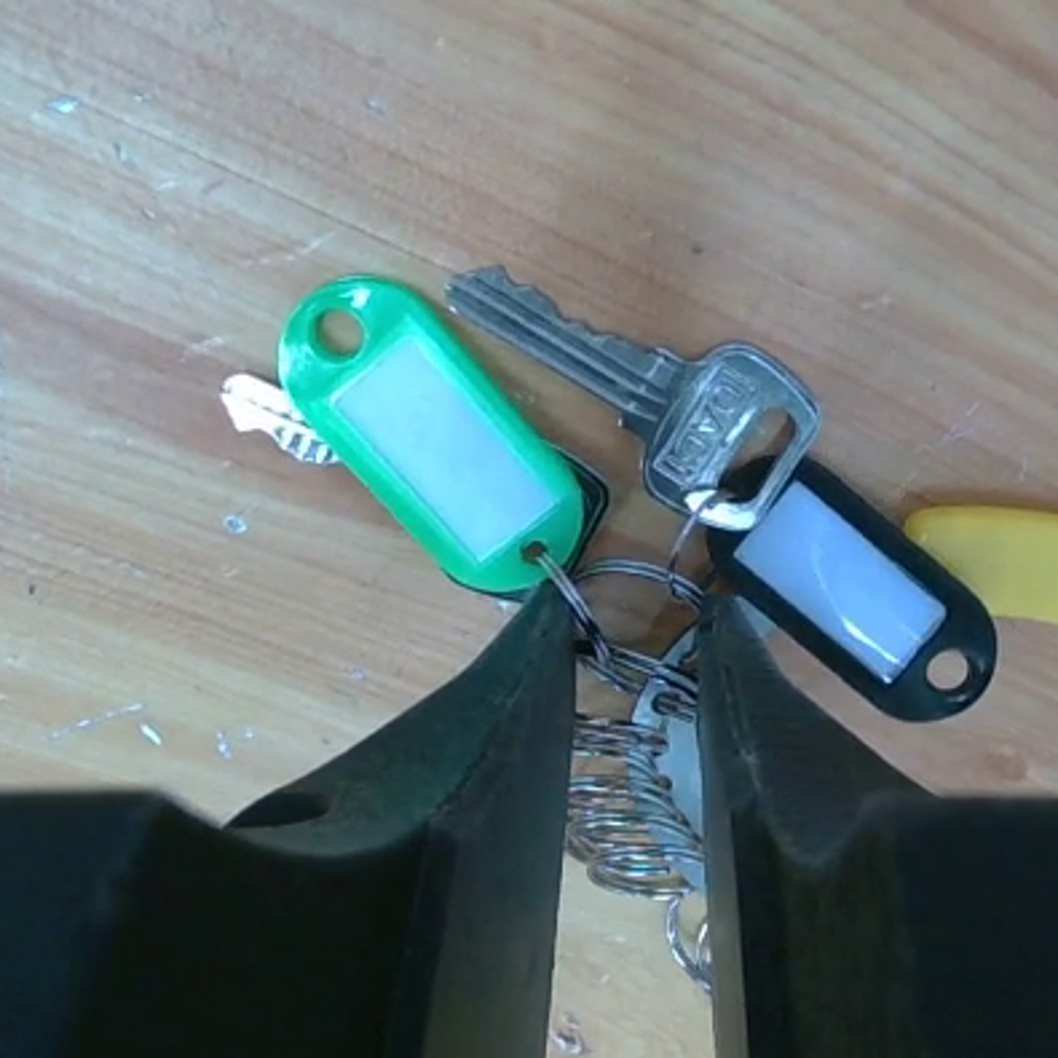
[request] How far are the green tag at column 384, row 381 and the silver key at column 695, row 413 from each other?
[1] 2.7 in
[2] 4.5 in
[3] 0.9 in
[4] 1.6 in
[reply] [4]
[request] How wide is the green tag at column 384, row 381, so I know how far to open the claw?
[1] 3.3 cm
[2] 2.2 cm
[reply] [2]
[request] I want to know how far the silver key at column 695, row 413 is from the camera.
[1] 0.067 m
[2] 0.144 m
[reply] [2]
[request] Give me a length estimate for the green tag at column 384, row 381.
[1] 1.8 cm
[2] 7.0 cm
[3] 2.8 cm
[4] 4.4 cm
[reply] [4]
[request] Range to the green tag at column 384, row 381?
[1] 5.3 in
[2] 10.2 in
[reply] [1]
